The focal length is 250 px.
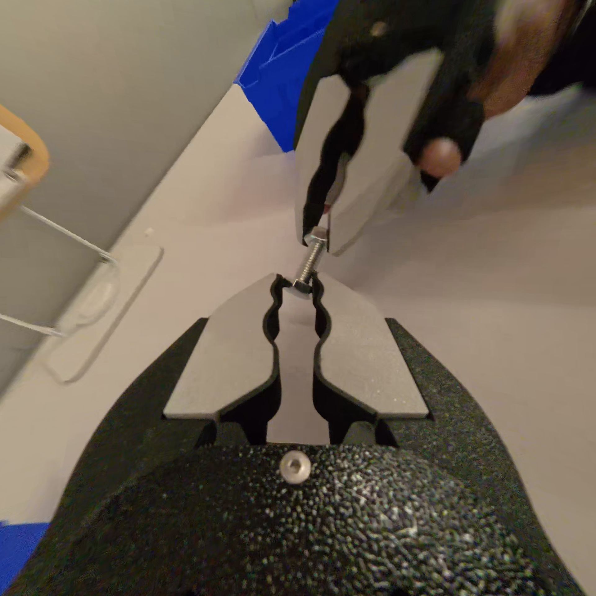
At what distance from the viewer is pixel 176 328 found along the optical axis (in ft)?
0.93

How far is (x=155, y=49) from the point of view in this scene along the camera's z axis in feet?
1.74

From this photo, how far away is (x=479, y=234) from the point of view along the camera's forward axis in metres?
0.18

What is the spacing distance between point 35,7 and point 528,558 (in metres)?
0.74

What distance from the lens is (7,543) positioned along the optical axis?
6.47 inches

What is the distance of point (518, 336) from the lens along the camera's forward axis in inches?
5.54

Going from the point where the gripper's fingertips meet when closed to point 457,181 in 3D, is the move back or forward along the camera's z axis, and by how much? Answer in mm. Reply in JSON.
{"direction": "forward", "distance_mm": 68}

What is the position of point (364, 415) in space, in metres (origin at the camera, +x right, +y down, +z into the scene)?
(0.017, 0.030, 0.064)

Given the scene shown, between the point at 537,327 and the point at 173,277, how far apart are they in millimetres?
363

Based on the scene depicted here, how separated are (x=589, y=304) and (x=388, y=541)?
6.79 inches

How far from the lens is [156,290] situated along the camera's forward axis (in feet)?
1.13

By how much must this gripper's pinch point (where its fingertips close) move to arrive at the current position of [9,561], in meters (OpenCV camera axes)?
(-0.177, 0.172, 0.010)

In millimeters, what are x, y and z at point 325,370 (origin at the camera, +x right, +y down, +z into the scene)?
(8, 22, 75)

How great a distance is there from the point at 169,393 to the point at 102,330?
0.37 m

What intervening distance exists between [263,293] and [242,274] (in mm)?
174

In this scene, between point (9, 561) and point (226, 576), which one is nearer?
point (226, 576)

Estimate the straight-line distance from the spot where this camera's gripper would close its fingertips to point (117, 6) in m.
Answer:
0.71

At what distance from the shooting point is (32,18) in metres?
0.38

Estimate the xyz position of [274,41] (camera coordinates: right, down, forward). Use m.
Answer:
(-0.036, -0.399, 0.389)

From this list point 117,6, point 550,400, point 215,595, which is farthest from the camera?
point 117,6

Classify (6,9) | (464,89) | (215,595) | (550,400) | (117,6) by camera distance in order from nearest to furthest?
(215,595) < (464,89) < (550,400) < (6,9) < (117,6)

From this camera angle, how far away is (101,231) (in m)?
0.48

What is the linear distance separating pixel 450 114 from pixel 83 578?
6.97 inches

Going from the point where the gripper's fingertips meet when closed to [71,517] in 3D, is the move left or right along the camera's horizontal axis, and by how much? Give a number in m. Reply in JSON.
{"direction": "left", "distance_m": 0.041}

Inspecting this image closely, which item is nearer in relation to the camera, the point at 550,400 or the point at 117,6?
the point at 550,400

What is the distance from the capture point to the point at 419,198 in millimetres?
220

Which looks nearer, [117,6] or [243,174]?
[243,174]
